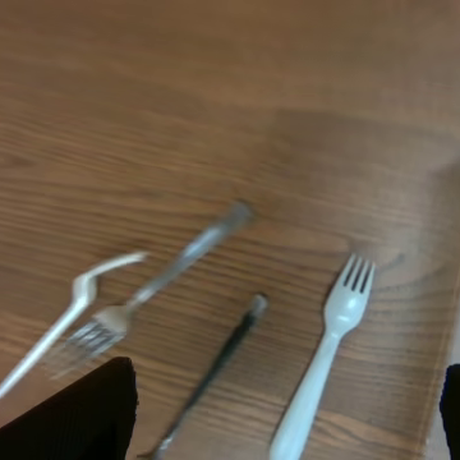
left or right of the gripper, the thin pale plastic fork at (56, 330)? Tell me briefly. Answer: My answer: left.
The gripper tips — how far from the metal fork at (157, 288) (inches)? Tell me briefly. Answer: Estimated at 9.2 inches.
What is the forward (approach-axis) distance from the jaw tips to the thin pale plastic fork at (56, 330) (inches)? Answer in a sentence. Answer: That'd be 7.0 inches.
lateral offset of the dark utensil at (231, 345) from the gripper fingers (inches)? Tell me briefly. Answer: 1.7 inches to the left, approximately.
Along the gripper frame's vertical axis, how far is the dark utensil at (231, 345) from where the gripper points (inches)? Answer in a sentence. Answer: Go 5.3 inches down.
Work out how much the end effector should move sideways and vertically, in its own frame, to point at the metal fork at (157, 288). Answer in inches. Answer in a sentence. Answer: You'd move 3.9 inches to the left and 4.0 inches down.
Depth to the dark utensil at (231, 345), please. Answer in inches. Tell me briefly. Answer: Maybe 11.8 inches.
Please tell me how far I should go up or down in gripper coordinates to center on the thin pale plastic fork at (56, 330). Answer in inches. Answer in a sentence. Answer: The gripper should go 5.3 inches down.
